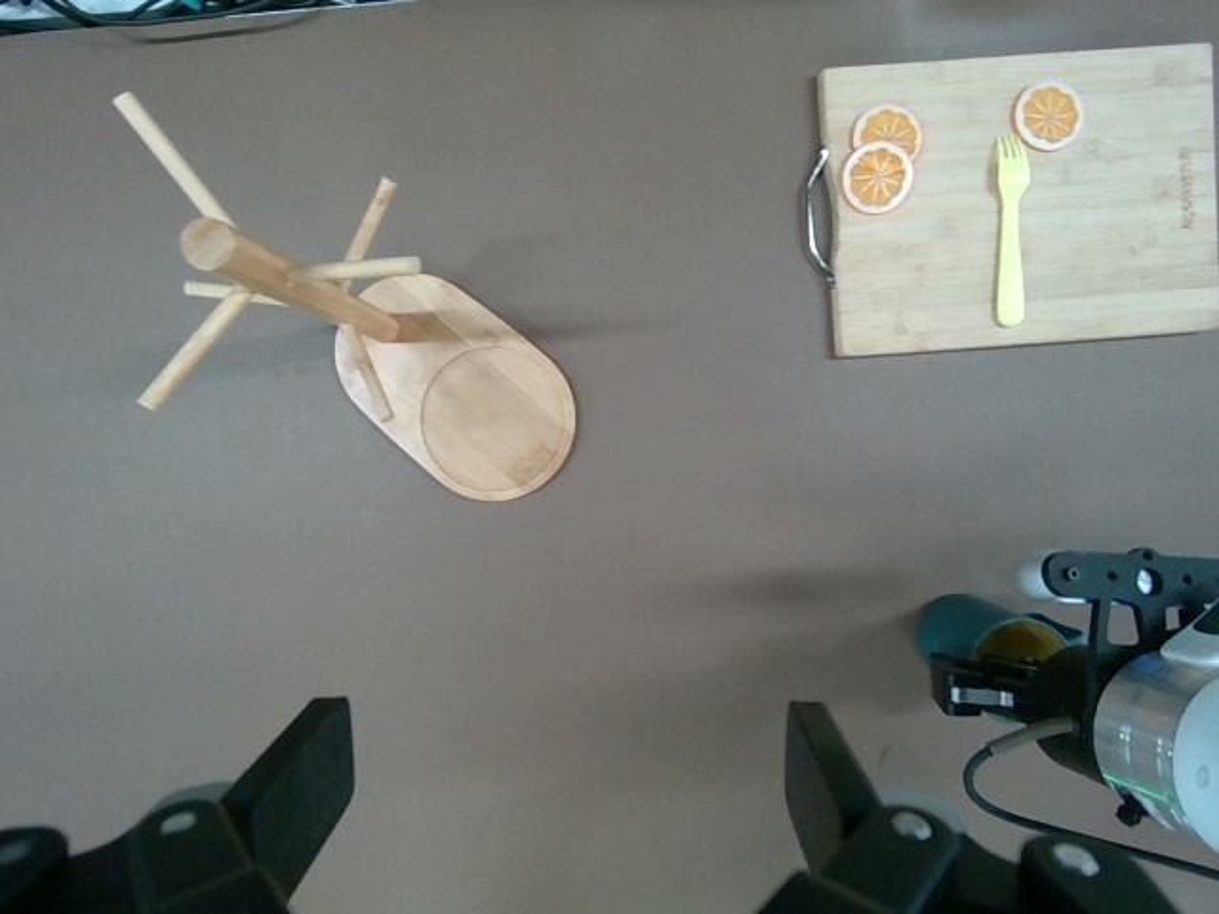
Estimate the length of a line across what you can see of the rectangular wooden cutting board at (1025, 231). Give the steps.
Actual size: about 23.7 cm
Opposite edges: (1013, 58), (1033, 343)
Size in the image = sqrt((1033 - 1013)^2 + (343 - 58)^2) = 286 px
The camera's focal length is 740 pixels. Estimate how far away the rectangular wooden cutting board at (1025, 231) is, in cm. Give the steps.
Distance = focal length * actual size / size in the image = 740 * 23.7 / 286 = 61.3 cm
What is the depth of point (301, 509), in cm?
62.6
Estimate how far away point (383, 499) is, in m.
0.628
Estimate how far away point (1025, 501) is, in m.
0.644
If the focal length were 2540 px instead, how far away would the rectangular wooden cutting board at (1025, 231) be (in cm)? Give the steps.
Distance = focal length * actual size / size in the image = 2540 * 23.7 / 286 = 210.5 cm
